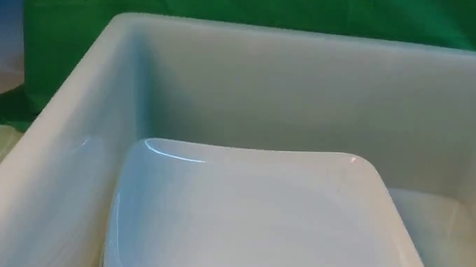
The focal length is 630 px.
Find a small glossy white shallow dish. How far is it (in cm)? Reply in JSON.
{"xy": [260, 246], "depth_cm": 50.0}
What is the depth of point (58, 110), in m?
0.42
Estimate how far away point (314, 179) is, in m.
0.57
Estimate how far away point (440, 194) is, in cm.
61.9
